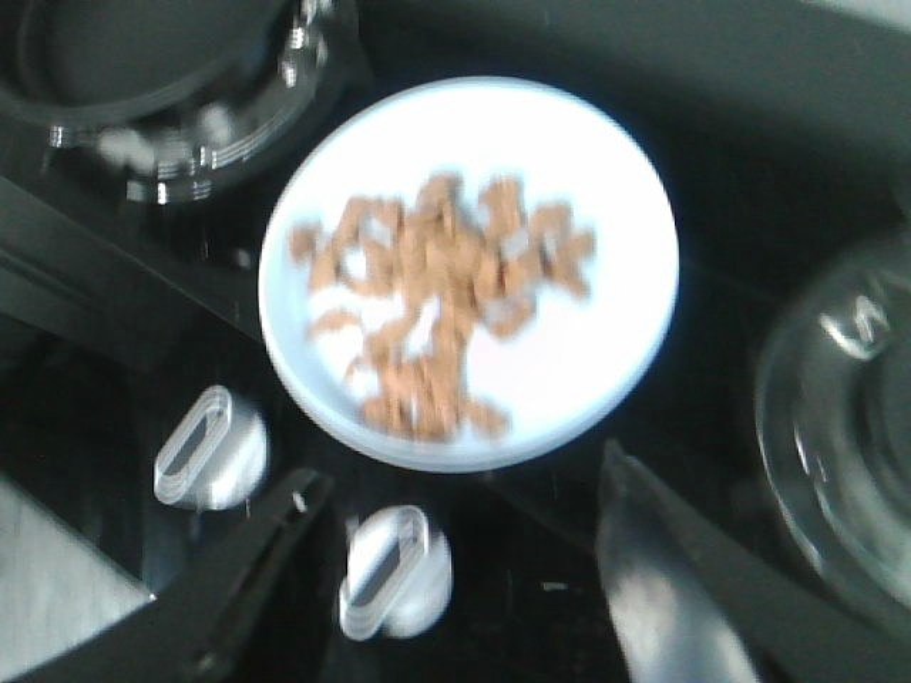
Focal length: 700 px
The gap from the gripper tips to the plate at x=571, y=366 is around 19 cm.
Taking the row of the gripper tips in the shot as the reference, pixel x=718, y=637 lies below it.
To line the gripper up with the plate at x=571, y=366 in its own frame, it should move 5 cm to the right and 5 cm down.
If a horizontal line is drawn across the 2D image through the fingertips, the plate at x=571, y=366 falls above it.
